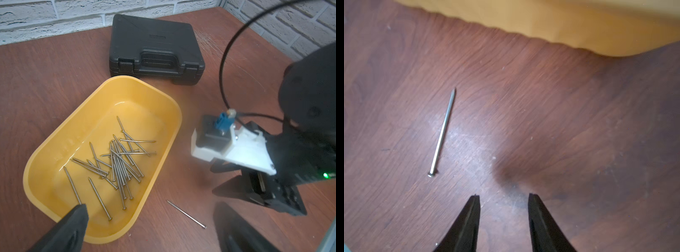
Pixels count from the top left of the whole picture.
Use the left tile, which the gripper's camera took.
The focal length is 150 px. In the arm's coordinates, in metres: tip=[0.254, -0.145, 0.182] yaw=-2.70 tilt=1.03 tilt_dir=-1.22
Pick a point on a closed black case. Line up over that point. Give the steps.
Closed black case: at (154, 48)
Going straight down, the gripper lands at: (139, 215)
Error right in the picture ~ 0.024 m
Error up in the picture ~ 0.326 m
Picture right, in the arm's axes = (cos(yaw), sin(yaw)) = (cos(-2.70), sin(-2.70)) = (-0.904, -0.427)
Picture up, in the arm's axes = (-sin(yaw), cos(yaw)) = (0.427, -0.904)
Move = error right * picture right + error up * picture up = 0.024 * (-0.904, -0.427) + 0.326 * (0.427, -0.904) = (0.118, -0.305) m
New position = tip + move = (0.254, -0.145) + (0.118, -0.305) = (0.372, -0.450) m
Length of the move = sqrt(0.118**2 + (-0.305)**2) = 0.327 m
Lined up to begin with (within 0.02 m)? 0.327 >= 0.02, so no
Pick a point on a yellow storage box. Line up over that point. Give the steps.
Yellow storage box: at (127, 97)
Going straight down, the gripper lands at: (139, 215)
Error right in the picture ~ -0.033 m
Error up in the picture ~ 0.220 m
Picture right, in the arm's axes = (cos(yaw), sin(yaw)) = (cos(-2.70), sin(-2.70)) = (-0.904, -0.427)
Picture up, in the arm's axes = (-sin(yaw), cos(yaw)) = (0.427, -0.904)
Move = error right * picture right + error up * picture up = -0.033 * (-0.904, -0.427) + 0.220 * (0.427, -0.904) = (0.124, -0.185) m
New position = tip + move = (0.254, -0.145) + (0.124, -0.185) = (0.378, -0.330) m
Length of the move = sqrt(0.124**2 + (-0.185)**2) = 0.223 m
Lined up to begin with (within 0.02 m)? 0.223 >= 0.02, so no
